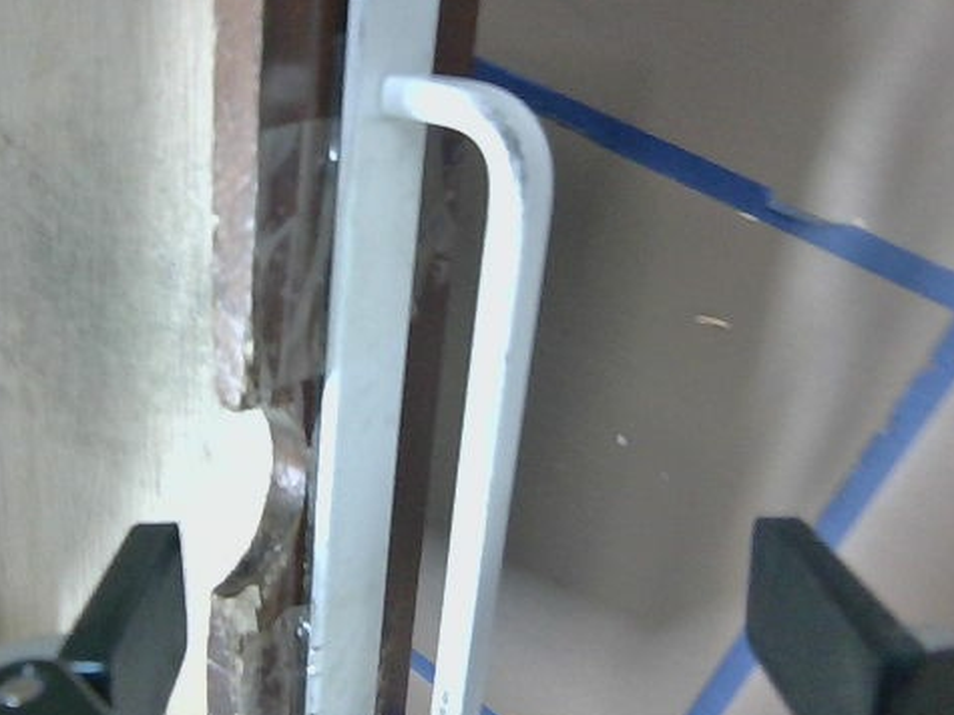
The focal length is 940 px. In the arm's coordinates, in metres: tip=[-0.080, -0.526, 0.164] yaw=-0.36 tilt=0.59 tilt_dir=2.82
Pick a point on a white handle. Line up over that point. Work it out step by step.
White handle: pixel (394, 99)
Spot straight below the gripper: (511, 500)
Offset right in the image ≈ -0.019 m
Offset up in the image ≈ 0.072 m
Image right, in the arm's axes = (cos(yaw), sin(yaw)) = (cos(-0.36), sin(-0.36)) = (0.936, -0.352)
Image up, in the arm's axes = (-sin(yaw), cos(yaw)) = (0.352, 0.936)
Move = offset right × image right + offset up × image up = -0.019 × (0.936, -0.352) + 0.072 × (0.352, 0.936) = (0.008, 0.074) m
New position = tip + move = (-0.080, -0.526) + (0.008, 0.074) = (-0.072, -0.452) m
Length of the move = √(0.008² + 0.074²) = 0.074 m
Lined up already (within 0.02 m)? 0.074 ≥ 0.02, so no
